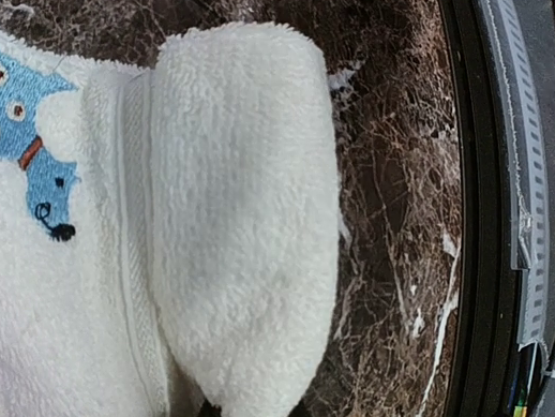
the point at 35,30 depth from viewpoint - 8.5 cm
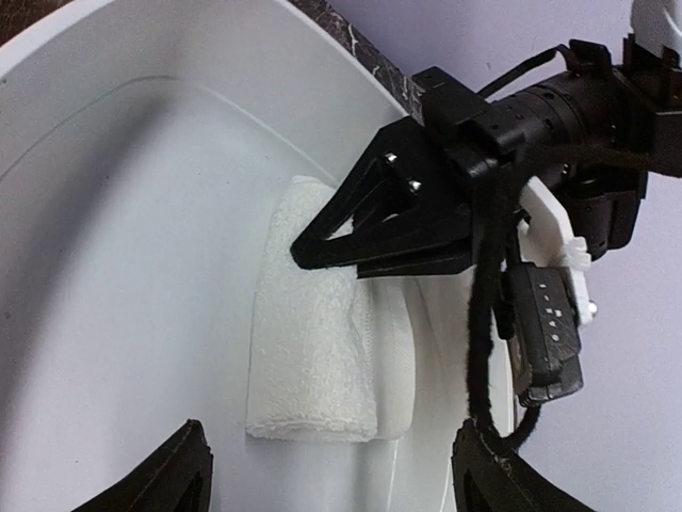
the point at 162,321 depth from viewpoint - 14.6 cm
